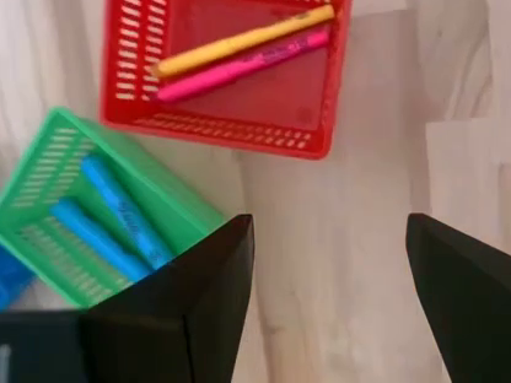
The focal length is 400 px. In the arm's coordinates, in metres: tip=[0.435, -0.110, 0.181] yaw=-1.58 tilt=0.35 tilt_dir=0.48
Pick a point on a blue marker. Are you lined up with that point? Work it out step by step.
Blue marker: at (151, 247)
Where the gripper would land: (355, 180)
Error right in the image: about -0.155 m
Error up in the image: about -0.052 m
Image right, in the arm's axes = (cos(yaw), sin(yaw)) = (cos(-1.58), sin(-1.58)) = (-0.009, -1.000)
Image up, in the arm's axes = (-sin(yaw), cos(yaw)) = (1.000, -0.009)
Move = error right * image right + error up * image up = -0.155 * (-0.009, -1.000) + (-0.052) * (1.000, -0.009) = (-0.051, 0.155) m
Goal = tip + move = (0.435, -0.110) + (-0.051, 0.155) = (0.384, 0.045) m
Length of the move = sqrt((-0.051)^2 + 0.155^2) = 0.163 m
Lined up (within 0.02 m)? 0.163 >= 0.02, so no
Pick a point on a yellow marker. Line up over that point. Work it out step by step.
Yellow marker: at (225, 47)
Where the gripper would land: (355, 180)
Error right in the image: about -0.089 m
Error up in the image: about 0.094 m
Image right, in the arm's axes = (cos(yaw), sin(yaw)) = (cos(-1.58), sin(-1.58)) = (-0.009, -1.000)
Image up, in the arm's axes = (-sin(yaw), cos(yaw)) = (1.000, -0.009)
Move = error right * image right + error up * image up = -0.089 * (-0.009, -1.000) + 0.094 * (1.000, -0.009) = (0.095, 0.088) m
Goal = tip + move = (0.435, -0.110) + (0.095, 0.088) = (0.530, -0.022) m
Length of the move = sqrt(0.095^2 + 0.088^2) = 0.129 m
Lined up before the move (within 0.02 m)? 0.129 >= 0.02, so no
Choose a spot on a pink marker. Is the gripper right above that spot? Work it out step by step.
Pink marker: at (222, 74)
Where the gripper would land: (355, 180)
Error right in the image: about -0.092 m
Error up in the image: about 0.076 m
Image right, in the arm's axes = (cos(yaw), sin(yaw)) = (cos(-1.58), sin(-1.58)) = (-0.009, -1.000)
Image up, in the arm's axes = (-sin(yaw), cos(yaw)) = (1.000, -0.009)
Move = error right * image right + error up * image up = -0.092 * (-0.009, -1.000) + 0.076 * (1.000, -0.009) = (0.077, 0.091) m
Goal = tip + move = (0.435, -0.110) + (0.077, 0.091) = (0.512, -0.019) m
Length of the move = sqrt(0.077^2 + 0.091^2) = 0.119 m
Lined up (within 0.02 m)? 0.119 >= 0.02, so no
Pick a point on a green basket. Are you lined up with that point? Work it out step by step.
Green basket: at (22, 225)
Where the gripper would land: (355, 180)
Error right in the image: about -0.249 m
Error up in the image: about -0.034 m
Image right, in the arm's axes = (cos(yaw), sin(yaw)) = (cos(-1.58), sin(-1.58)) = (-0.009, -1.000)
Image up, in the arm's axes = (-sin(yaw), cos(yaw)) = (1.000, -0.009)
Move = error right * image right + error up * image up = -0.249 * (-0.009, -1.000) + (-0.034) * (1.000, -0.009) = (-0.032, 0.249) m
Goal = tip + move = (0.435, -0.110) + (-0.032, 0.249) = (0.403, 0.139) m
Length of the move = sqrt((-0.032)^2 + 0.249^2) = 0.251 m
Lined up (within 0.02 m)? 0.251 >= 0.02, so no
